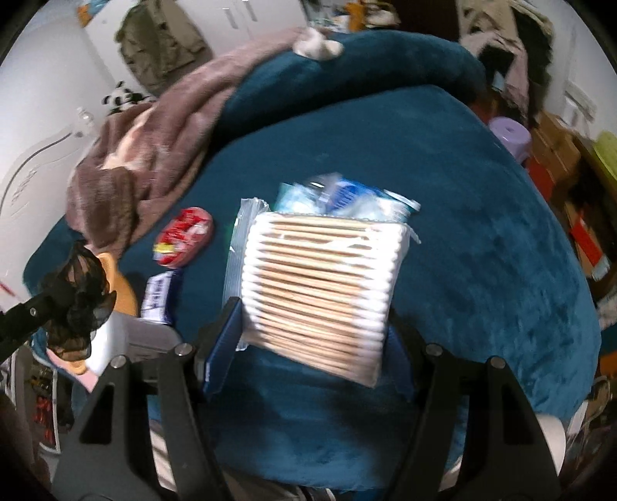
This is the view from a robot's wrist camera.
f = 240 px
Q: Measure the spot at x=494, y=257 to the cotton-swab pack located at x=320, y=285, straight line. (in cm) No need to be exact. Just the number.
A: 27
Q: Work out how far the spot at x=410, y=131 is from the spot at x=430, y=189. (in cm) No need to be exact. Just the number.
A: 18
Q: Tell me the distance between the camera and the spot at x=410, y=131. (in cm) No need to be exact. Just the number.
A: 42
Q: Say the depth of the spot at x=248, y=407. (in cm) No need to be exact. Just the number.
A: 24
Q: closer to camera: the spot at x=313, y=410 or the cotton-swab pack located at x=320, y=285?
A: cotton-swab pack located at x=320, y=285
